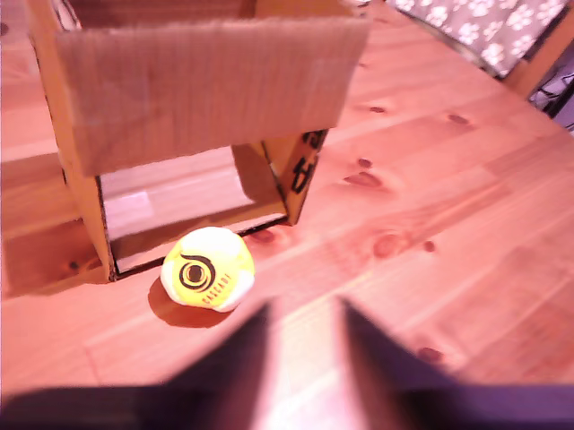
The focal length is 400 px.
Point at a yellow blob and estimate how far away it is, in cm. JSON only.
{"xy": [208, 270], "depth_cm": 24.6}
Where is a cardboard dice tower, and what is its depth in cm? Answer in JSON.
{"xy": [194, 107], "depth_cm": 19.6}
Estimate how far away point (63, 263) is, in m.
0.28
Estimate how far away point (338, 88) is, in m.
0.24
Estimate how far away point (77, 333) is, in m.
0.25
